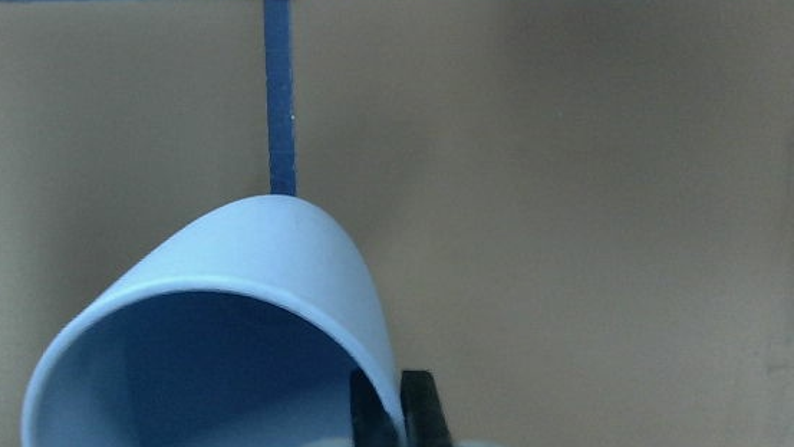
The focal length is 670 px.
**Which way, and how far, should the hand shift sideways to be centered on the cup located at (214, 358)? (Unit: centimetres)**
5.5 centimetres to the left.

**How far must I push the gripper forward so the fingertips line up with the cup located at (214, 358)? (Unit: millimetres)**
62 millimetres.

